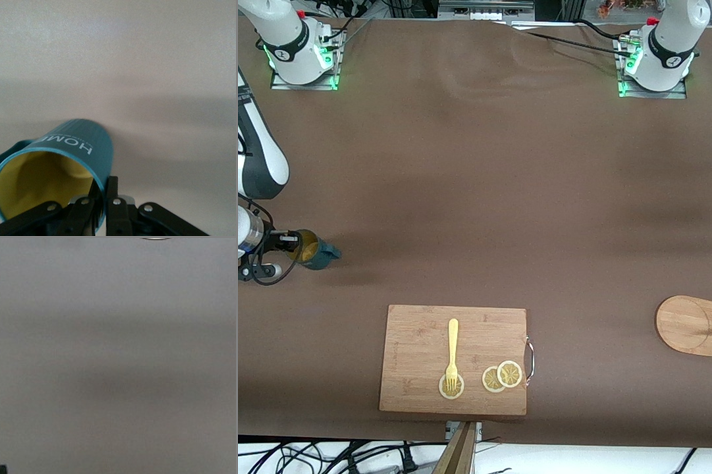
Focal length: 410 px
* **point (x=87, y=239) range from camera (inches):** 21.5
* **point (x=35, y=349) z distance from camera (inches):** 23.5
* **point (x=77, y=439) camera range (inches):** 24.8
